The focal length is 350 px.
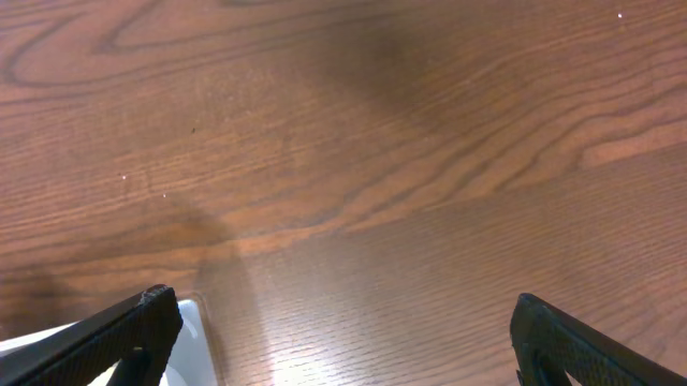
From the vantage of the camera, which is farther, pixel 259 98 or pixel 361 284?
pixel 259 98

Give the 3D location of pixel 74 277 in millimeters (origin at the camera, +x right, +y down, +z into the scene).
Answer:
(-255, 82, 330)

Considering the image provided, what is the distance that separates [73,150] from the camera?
342 mm

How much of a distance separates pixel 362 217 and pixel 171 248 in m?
0.182

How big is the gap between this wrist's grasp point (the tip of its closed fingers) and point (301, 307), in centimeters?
23.4

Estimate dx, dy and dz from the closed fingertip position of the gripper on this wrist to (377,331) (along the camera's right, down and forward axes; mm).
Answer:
(33, 90, 214)

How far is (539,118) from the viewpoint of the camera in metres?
0.318

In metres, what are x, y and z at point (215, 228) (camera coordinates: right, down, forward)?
(-0.118, 0.035, 0.327)

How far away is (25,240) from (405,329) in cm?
37.4

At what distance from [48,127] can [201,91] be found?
0.160m

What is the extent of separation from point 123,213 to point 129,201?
13 mm

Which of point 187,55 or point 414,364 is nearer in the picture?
point 414,364

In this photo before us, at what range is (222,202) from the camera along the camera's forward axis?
0.329 m

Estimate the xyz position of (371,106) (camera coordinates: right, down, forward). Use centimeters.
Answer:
(3.0, -8.0, 32.8)

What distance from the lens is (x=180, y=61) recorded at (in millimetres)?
344

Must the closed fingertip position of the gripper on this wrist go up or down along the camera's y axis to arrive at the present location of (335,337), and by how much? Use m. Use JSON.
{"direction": "down", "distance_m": 0.096}

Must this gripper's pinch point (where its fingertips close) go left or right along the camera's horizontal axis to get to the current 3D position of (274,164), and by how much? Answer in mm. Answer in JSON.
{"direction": "left", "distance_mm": 62}

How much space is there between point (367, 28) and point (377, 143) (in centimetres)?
11.3

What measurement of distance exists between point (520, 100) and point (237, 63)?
0.887ft

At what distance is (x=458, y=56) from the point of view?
32.8 cm

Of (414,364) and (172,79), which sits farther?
(172,79)

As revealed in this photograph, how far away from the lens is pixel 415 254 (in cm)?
31.3

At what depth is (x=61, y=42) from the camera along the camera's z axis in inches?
13.90

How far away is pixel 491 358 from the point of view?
0.986 feet

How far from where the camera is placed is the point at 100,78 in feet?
1.139
